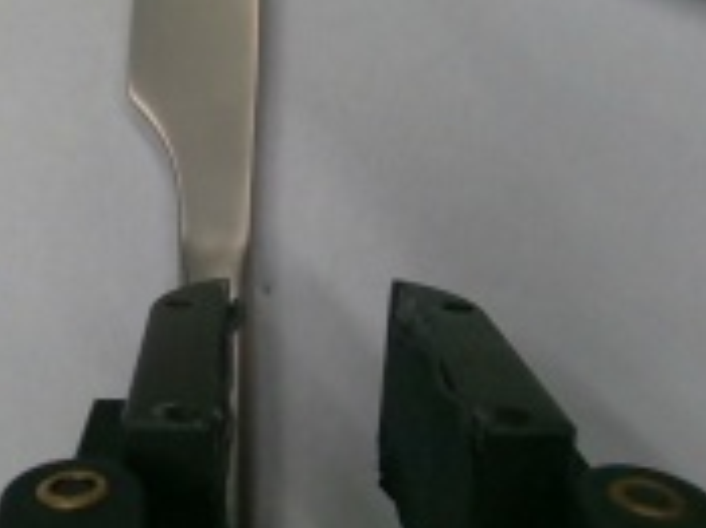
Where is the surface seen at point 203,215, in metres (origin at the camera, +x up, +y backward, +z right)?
(0.007, -0.134, -0.023)

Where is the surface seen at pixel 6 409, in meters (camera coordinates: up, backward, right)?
(-0.022, -0.125, -0.052)

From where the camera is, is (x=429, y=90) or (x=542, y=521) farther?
(x=429, y=90)

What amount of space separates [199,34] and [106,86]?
1.7 centimetres

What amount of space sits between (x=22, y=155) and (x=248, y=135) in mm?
36

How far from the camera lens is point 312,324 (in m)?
0.132

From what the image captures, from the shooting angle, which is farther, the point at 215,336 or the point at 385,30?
the point at 385,30

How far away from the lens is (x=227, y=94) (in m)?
0.139

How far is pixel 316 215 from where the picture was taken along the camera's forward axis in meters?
0.136

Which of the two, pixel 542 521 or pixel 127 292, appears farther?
pixel 127 292

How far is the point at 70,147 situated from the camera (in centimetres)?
13.5

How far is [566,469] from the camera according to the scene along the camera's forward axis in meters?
0.074

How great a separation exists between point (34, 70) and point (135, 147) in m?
0.022

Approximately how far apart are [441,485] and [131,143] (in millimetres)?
80

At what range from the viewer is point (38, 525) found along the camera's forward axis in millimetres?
62

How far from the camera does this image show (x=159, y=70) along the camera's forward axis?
0.139 m

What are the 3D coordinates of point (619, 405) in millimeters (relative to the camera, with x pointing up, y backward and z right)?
(-20, -133, 38)

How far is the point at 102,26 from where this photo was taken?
14.0cm

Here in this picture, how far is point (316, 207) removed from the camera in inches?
5.35

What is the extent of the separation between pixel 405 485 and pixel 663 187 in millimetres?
73

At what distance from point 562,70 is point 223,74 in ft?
0.173
